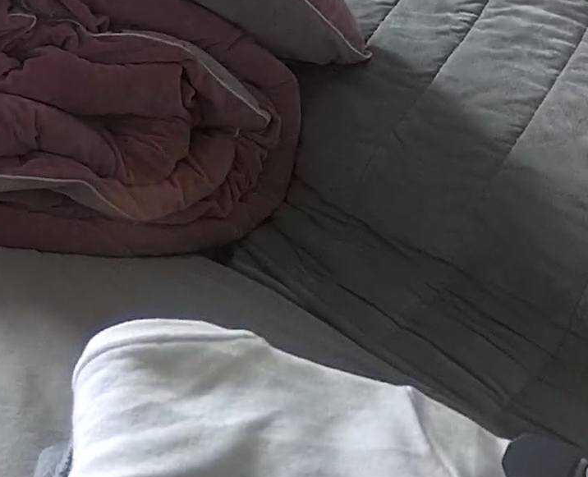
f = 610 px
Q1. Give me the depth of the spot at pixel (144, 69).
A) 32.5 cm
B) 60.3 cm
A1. B

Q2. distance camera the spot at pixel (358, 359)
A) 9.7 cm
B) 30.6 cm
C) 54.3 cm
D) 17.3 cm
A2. C

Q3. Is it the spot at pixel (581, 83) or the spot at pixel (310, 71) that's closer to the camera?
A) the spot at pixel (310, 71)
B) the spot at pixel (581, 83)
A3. B

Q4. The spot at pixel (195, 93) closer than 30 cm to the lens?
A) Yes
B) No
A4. B

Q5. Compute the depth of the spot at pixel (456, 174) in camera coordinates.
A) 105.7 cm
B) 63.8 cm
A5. B

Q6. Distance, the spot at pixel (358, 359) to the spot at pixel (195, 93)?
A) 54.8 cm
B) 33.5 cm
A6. B

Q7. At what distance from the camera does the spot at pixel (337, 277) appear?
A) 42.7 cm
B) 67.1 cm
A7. B

